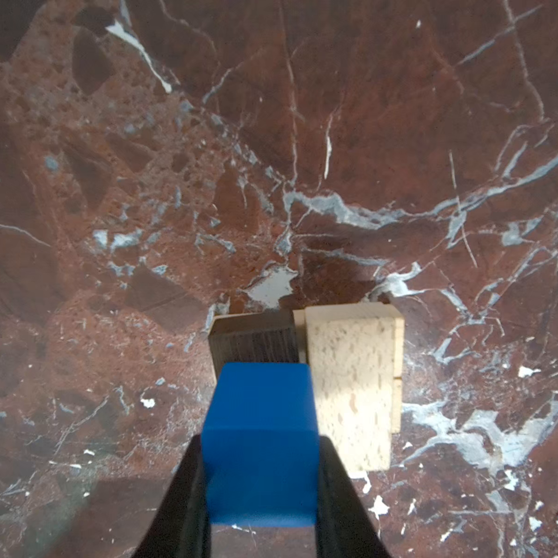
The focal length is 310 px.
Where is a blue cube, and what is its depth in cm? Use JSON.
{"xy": [259, 428], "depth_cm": 8.0}
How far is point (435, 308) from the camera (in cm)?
13.2
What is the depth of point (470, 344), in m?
0.137
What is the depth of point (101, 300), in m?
0.133
